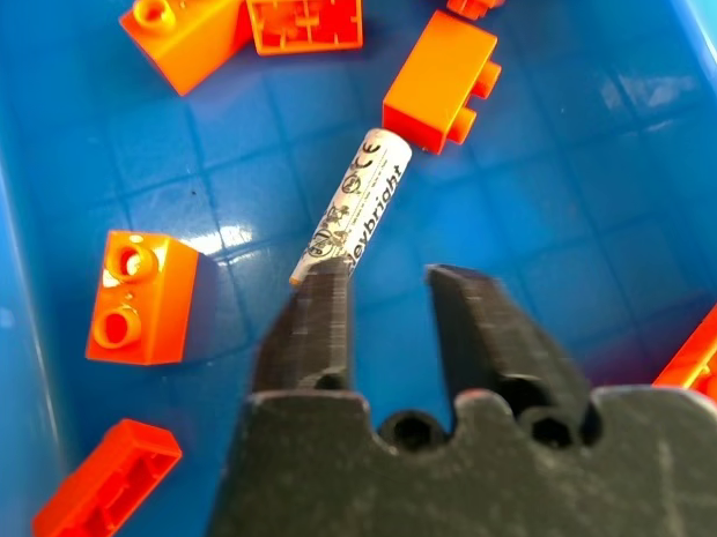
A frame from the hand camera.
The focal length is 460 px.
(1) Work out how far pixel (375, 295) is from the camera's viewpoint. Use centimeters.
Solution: 12.4
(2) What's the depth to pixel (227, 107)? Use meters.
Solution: 0.133
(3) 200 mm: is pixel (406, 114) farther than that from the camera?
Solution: nope
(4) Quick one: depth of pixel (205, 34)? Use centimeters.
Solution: 12.0
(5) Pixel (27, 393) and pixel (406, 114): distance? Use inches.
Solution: 4.7
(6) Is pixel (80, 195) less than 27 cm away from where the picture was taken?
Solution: yep
